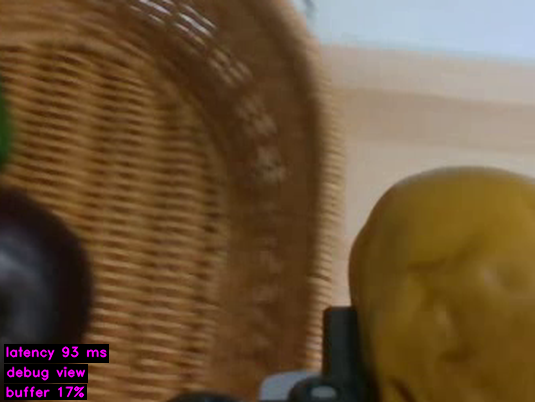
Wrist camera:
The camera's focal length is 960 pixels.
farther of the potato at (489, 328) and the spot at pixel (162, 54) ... spot at pixel (162, 54)
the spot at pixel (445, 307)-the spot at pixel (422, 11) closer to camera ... spot at pixel (445, 307)
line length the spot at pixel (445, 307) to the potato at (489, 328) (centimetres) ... 0.7
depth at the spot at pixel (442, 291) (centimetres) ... 14.5
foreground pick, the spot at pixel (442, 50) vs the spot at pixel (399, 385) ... spot at pixel (399, 385)
